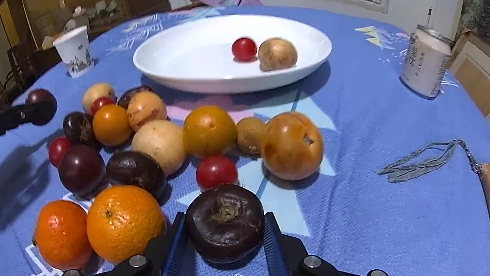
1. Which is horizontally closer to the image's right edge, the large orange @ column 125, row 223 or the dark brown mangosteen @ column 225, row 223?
the dark brown mangosteen
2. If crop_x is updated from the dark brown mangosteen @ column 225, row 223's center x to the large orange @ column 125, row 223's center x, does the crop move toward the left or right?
left
